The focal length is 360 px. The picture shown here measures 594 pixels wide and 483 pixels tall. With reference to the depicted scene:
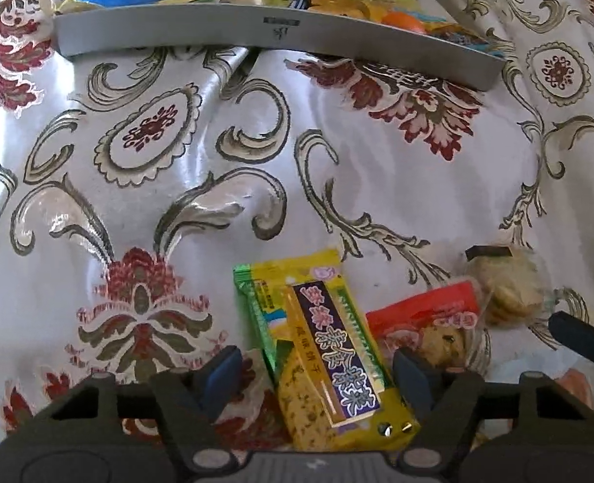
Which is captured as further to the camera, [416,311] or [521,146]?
[521,146]

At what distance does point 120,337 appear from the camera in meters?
0.151

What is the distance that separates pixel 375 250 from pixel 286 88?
0.113 metres

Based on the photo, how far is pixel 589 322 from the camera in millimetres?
174

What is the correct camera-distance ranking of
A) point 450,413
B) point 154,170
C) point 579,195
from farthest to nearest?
point 579,195 > point 154,170 > point 450,413

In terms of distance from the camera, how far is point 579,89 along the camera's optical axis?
0.729 ft

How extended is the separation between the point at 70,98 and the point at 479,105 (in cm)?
30.0

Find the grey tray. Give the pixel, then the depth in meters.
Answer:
(276, 35), 0.217 meters

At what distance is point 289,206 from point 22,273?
15.1 cm

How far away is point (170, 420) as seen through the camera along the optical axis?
0.069m

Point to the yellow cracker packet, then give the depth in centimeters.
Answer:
(329,362), 14.5 centimeters

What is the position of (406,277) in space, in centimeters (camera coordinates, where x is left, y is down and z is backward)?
(-6.0, 1.9, -19.0)

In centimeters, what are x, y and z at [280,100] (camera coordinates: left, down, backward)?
(1.0, -8.4, -20.3)

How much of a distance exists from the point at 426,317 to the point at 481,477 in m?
0.124

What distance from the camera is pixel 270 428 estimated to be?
13.3 centimetres

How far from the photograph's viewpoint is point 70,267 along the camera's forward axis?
156 mm

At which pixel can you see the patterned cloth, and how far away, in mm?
(411, 202), 212 mm

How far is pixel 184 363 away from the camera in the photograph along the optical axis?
15.1 cm

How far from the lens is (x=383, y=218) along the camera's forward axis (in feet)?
0.687

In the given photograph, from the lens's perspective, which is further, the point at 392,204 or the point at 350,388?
the point at 392,204
